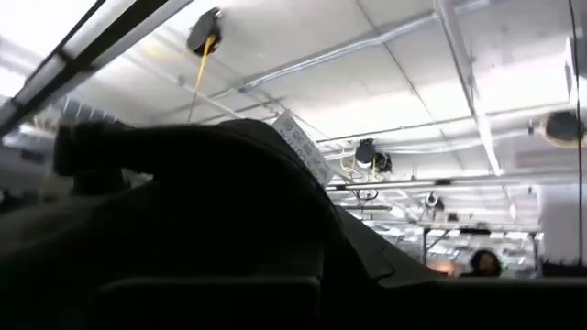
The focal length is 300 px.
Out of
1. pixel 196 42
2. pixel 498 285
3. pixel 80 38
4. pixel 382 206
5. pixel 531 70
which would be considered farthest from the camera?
pixel 382 206

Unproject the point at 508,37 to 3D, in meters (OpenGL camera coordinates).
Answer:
(1.729, 1.060, -2.367)

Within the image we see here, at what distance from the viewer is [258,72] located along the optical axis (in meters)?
2.916

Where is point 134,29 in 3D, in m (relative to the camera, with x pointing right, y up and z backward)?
(-0.718, 0.619, -1.312)

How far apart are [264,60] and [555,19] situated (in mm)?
2293

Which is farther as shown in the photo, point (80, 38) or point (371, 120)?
point (371, 120)

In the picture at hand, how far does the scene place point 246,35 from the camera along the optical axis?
8.079ft

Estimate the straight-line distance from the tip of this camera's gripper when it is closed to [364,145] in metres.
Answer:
4.198

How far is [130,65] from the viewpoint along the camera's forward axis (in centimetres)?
288.1

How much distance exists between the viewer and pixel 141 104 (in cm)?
355.1

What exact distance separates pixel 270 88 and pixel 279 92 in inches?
4.22

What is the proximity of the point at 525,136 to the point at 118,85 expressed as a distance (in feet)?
15.763

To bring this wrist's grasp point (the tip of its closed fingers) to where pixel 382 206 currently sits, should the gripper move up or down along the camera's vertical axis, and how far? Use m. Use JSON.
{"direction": "down", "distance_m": 0.687}

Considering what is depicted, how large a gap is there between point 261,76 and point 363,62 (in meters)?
0.996

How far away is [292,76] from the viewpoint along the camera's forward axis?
115.28 inches

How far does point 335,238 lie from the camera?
0.274 ft

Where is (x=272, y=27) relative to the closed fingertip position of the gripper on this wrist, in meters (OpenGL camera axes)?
(-0.187, 1.144, -2.259)

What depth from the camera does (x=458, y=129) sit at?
360.4cm

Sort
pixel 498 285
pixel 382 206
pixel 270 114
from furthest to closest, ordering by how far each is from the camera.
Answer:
pixel 382 206, pixel 270 114, pixel 498 285

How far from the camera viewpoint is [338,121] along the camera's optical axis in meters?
3.656

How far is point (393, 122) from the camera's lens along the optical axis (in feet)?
11.744

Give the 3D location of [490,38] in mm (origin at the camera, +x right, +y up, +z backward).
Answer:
(1595, 1063, -2391)

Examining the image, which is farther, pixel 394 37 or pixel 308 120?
pixel 308 120

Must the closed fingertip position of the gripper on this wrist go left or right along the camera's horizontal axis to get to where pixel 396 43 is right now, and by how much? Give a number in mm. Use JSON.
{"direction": "right", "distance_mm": 833}

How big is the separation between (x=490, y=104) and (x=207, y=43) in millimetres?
2918

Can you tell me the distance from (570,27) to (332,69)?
1.828 meters

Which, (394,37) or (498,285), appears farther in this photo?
(394,37)
